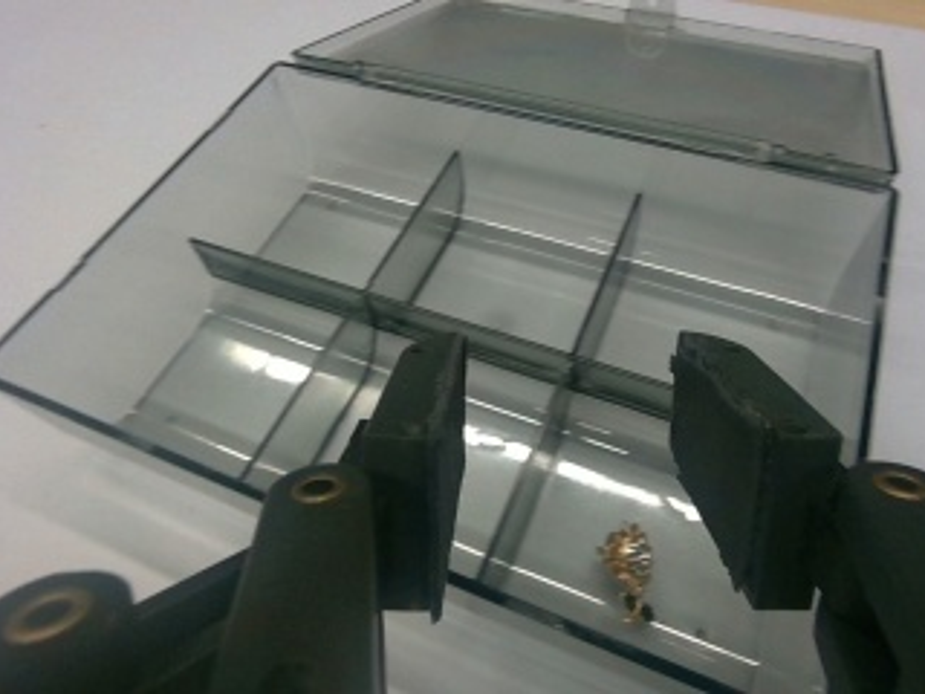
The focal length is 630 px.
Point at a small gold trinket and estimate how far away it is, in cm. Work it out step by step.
Position in the image: (625, 556)
Edges: (618, 531), (647, 619)
Apparent span = sqrt((647 - 618)^2 + (619 - 531)^2) = 93 px
Physical span ≈ 2.1 cm
Distance from the camera = focal length * physical span / apparent span = 630 * 2.1 / 93 = 14.2 cm
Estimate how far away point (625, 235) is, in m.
0.18
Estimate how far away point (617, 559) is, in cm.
14.6
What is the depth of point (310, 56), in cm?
20.2
